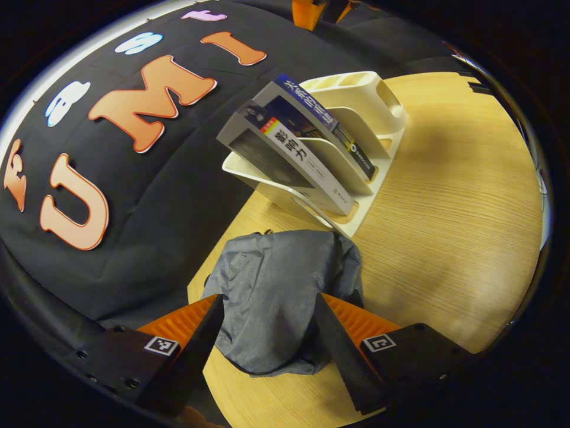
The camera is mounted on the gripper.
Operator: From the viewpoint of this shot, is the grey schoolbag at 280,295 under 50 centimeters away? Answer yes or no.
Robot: Yes.
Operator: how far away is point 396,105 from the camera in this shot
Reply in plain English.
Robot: Along the camera's viewing axis, point 396,105 is 28.9 centimeters out.
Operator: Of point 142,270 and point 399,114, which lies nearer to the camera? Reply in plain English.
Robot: Measured from the camera, the closer of point 142,270 and point 399,114 is point 399,114.
